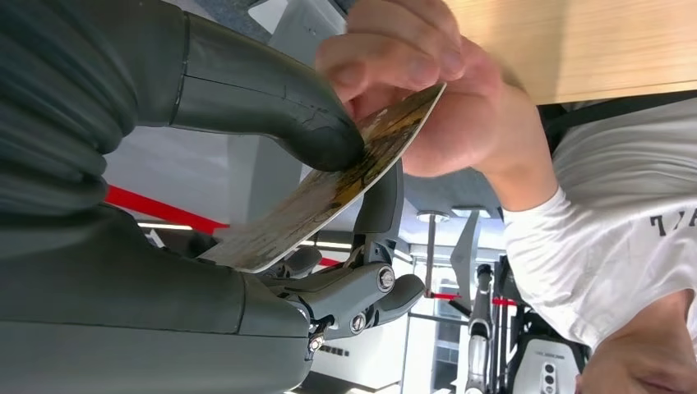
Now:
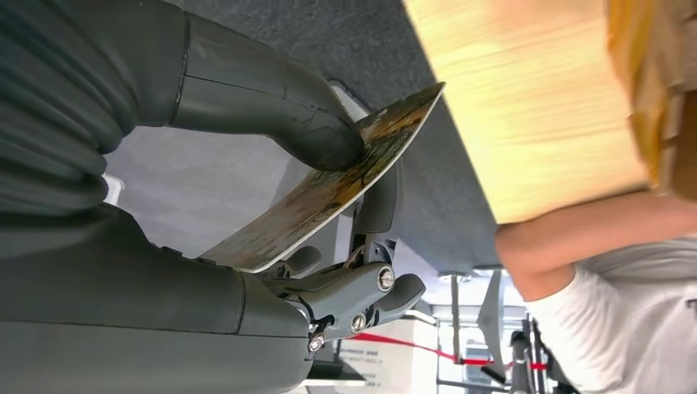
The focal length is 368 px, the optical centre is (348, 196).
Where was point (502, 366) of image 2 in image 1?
[469, 301]
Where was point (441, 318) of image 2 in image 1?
[418, 257]
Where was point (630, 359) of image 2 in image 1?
[583, 273]
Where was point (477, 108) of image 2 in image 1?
out of view
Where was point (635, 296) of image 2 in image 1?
[600, 210]
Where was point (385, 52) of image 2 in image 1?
out of view
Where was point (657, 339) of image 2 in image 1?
[614, 254]
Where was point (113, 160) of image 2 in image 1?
hidden
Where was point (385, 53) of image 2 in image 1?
out of view
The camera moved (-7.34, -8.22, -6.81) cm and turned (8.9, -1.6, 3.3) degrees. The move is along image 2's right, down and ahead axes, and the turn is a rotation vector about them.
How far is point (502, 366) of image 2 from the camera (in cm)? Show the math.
Same point in image 1: (469, 301)
Lens distortion: small
Without the rotation = (469, 301) rotated by (-8.9, 1.6, -3.3) degrees = (496, 359)
Disparity in y = 359 - 366 = -7 px, too small to triangulate
Depth by eye ≈ 263.9 cm
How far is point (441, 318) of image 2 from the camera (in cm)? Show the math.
Same point in image 1: (418, 257)
Lens distortion: small
Without the rotation = (418, 257) rotated by (-8.9, 1.6, -3.3) degrees = (437, 314)
Disparity in x = 437 - 441 = -4 px, too small to triangulate
Depth by eye ≈ 449.0 cm
